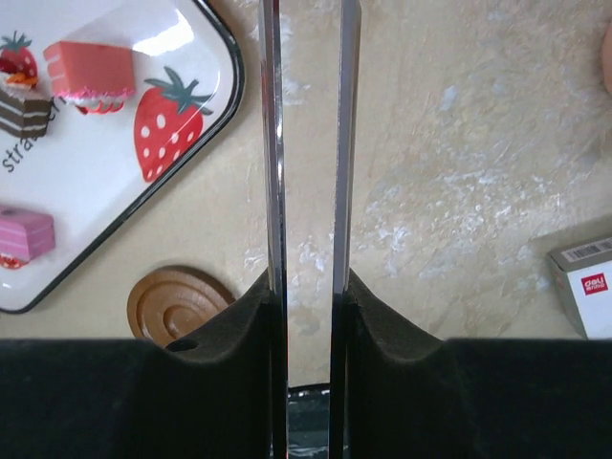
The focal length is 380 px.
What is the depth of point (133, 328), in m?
0.34
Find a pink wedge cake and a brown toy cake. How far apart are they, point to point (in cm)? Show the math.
Pink wedge cake: at (26, 229), depth ≈ 30.7 cm
Brown toy cake: at (24, 107), depth ≈ 27.3 cm
Gap across the image ≈ 9.3 cm
Depth gap = 30.7 - 27.3 = 3.4 cm
Straight-line distance = √(gap across the image² + depth gap²) = √(9.3² + 3.4²) = 9.9 cm
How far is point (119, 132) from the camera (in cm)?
29.1
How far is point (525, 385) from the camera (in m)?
0.03
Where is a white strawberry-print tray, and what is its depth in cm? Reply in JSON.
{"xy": [97, 166], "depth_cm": 30.5}
